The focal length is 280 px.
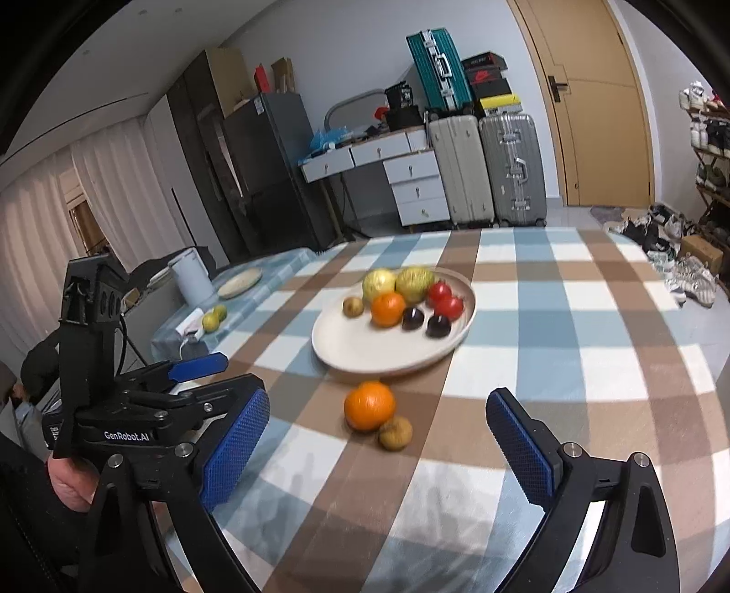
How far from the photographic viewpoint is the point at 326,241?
2264 mm

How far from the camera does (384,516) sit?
160mm

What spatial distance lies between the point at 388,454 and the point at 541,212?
5.887 feet

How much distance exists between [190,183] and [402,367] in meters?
3.312

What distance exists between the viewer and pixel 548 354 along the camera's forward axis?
23.3 centimetres

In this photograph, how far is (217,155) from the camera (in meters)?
2.022

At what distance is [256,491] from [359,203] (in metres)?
2.447

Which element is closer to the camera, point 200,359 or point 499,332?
point 200,359

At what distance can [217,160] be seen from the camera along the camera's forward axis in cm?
206.1

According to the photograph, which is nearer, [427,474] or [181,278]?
[427,474]

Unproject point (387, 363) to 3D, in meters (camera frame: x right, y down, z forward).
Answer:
(0.010, 0.050, 0.289)

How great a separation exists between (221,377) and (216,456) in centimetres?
34.5

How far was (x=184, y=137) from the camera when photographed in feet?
6.424

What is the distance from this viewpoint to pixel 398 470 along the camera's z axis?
189 mm

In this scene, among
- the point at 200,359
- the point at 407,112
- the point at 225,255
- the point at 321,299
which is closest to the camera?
the point at 200,359

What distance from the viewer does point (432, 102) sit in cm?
134.4

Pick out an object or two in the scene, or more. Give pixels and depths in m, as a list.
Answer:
- small brown fruit [395, 433]: 0.199 m
- cream plate [365, 351]: 0.316 m
- white kettle [191, 273]: 0.975 m
- small plate [240, 282]: 0.961 m

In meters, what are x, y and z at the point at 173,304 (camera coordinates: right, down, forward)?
(-0.981, -0.054, 1.082)
